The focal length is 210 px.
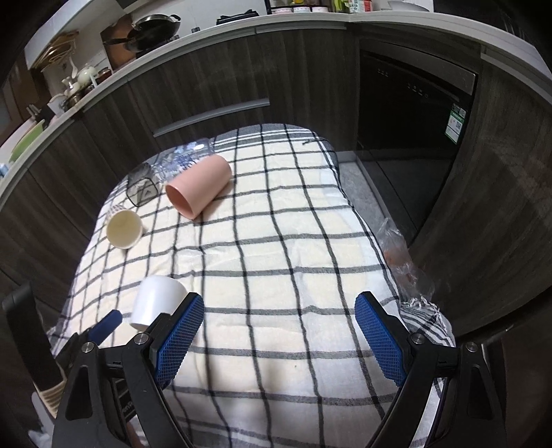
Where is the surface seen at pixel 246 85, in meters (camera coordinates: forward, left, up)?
(0.721, 0.138, 0.635)

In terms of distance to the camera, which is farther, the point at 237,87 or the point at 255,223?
the point at 237,87

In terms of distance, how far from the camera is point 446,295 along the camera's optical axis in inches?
16.93

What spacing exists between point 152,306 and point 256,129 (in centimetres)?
46.9

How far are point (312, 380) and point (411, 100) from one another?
65.8cm

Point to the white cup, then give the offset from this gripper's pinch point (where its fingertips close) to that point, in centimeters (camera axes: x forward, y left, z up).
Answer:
(155, 300), offset (5.9, 13.0, -2.9)

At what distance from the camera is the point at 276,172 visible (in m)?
0.38

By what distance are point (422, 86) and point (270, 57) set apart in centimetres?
58.9

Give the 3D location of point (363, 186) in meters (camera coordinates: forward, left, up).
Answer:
(0.946, -0.405, 0.244)

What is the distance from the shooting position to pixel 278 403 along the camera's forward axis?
169mm

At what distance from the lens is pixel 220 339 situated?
21.8 cm

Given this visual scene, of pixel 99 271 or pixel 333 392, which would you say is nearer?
pixel 333 392

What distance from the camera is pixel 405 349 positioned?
63 mm

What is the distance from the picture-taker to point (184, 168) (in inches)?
14.41

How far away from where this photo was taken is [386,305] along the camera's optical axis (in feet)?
0.65

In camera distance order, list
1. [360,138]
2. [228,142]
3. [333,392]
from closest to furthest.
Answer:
1. [333,392]
2. [228,142]
3. [360,138]

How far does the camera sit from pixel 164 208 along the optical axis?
371mm

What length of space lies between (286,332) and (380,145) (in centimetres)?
77.4
